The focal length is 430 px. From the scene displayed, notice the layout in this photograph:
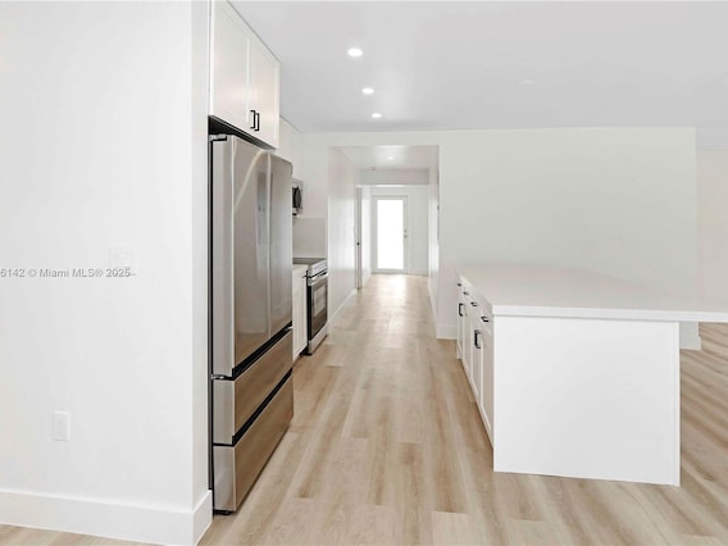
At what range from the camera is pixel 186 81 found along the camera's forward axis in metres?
1.67

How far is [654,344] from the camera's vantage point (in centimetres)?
199

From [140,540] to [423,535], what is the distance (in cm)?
112

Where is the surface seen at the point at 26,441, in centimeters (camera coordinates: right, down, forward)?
(-140, 70, 183)

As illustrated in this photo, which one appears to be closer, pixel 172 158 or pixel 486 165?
pixel 172 158

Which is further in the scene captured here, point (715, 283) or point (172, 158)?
point (715, 283)

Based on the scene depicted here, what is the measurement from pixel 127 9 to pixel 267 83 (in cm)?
92

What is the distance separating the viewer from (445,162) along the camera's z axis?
4.77 metres

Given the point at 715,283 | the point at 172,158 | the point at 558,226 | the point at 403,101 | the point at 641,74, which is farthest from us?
the point at 715,283

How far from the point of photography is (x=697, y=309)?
1876mm

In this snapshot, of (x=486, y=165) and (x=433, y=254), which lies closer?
(x=486, y=165)

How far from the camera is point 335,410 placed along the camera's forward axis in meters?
2.98

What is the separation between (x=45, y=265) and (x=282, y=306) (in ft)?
3.58

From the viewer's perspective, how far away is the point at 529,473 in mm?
2148

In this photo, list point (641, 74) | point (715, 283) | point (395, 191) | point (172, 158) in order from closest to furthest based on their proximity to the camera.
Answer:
point (172, 158) → point (641, 74) → point (715, 283) → point (395, 191)

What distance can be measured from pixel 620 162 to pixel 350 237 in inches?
161

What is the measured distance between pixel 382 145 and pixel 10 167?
3.63 meters

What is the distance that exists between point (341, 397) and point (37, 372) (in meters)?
1.90

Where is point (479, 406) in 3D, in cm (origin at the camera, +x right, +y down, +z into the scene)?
(74, 85, 273)

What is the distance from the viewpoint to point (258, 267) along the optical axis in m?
2.07

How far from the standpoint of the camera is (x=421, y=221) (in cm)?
1155

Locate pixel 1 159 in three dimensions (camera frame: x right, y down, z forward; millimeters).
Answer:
(-1475, -463, 1804)

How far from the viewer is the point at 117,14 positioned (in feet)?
5.57
